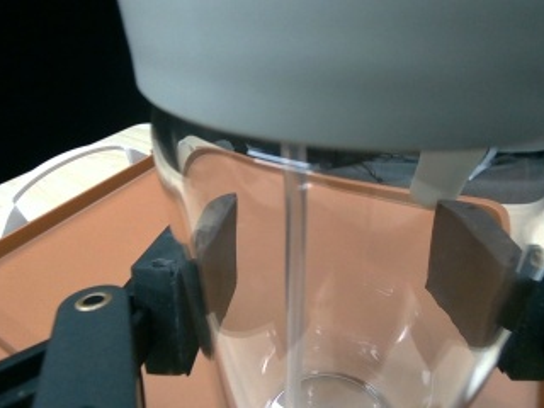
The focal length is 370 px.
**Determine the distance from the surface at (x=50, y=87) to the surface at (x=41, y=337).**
86.0 cm

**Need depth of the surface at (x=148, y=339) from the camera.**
7.4 cm

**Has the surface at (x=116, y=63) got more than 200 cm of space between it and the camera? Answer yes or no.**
no

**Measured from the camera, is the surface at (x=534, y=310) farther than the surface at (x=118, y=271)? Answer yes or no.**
no

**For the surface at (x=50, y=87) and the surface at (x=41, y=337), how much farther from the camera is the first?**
69.5 cm

